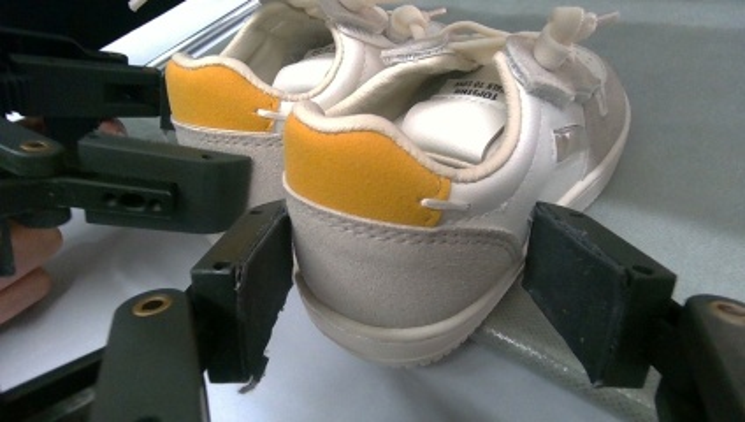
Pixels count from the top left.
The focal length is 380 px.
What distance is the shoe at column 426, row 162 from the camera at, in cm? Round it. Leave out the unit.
8
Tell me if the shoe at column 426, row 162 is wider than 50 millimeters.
yep
